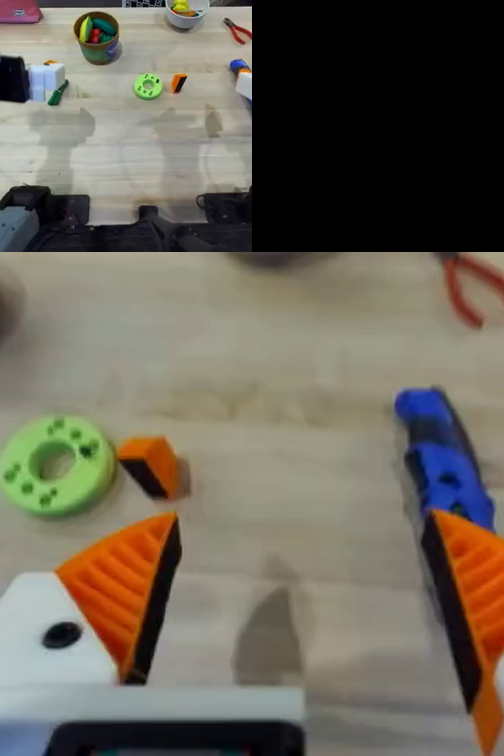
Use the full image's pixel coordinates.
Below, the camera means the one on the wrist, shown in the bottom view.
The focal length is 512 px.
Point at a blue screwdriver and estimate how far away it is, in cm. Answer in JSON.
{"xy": [442, 462], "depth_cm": 39.4}
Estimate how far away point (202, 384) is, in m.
0.465
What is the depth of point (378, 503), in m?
0.422
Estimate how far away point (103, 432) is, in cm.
44.6
